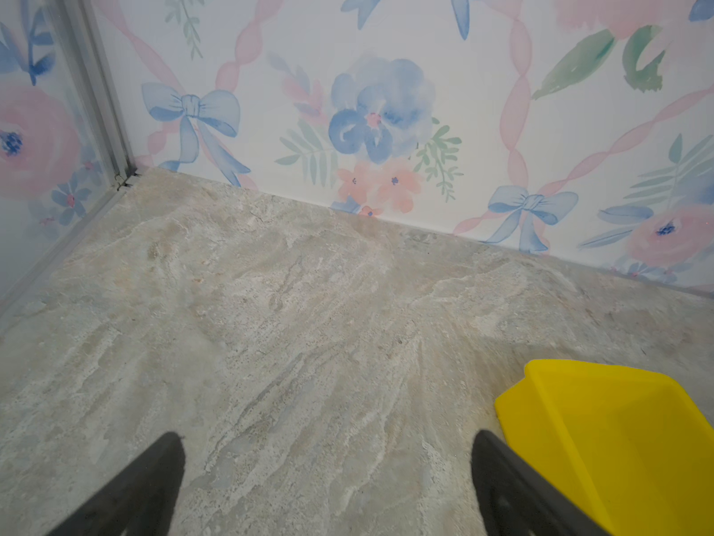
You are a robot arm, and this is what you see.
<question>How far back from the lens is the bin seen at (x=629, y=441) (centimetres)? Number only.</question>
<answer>37.1</answer>
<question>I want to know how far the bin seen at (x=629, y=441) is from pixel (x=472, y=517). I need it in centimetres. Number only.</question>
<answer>22.9</answer>
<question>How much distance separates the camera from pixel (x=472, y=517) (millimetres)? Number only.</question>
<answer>276</answer>
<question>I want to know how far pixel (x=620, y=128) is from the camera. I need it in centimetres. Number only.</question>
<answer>47.6</answer>
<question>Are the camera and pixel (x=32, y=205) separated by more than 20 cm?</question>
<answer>Yes</answer>
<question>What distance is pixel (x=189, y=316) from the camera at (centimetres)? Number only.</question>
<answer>32.0</answer>
